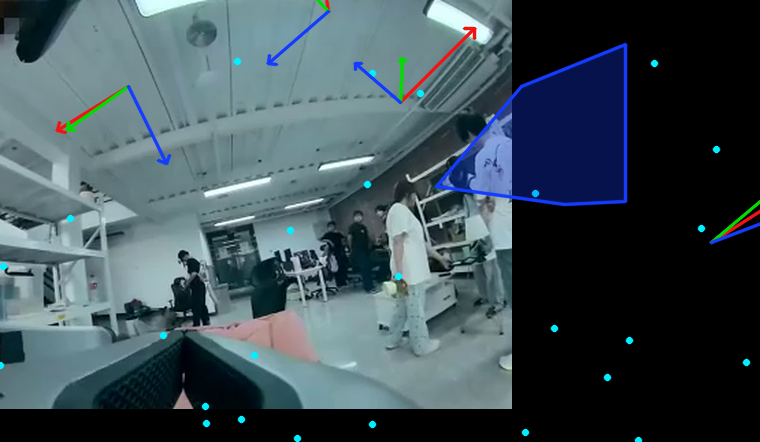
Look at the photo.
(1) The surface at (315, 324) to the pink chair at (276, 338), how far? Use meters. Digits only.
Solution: 2.62
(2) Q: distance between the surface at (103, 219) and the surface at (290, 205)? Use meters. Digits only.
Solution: 4.55
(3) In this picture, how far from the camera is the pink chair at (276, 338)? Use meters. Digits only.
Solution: 0.87
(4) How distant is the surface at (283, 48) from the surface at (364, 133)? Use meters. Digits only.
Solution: 2.80
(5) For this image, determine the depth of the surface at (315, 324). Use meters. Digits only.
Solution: 3.02
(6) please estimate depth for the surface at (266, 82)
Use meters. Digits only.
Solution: 2.21
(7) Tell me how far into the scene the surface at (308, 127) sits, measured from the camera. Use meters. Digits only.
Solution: 3.36
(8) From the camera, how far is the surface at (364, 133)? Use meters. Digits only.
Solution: 4.00
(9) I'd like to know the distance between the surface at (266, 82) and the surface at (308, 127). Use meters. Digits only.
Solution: 1.35
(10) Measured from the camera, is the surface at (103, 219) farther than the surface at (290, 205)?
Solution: Nope
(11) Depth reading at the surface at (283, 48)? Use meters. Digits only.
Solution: 1.85
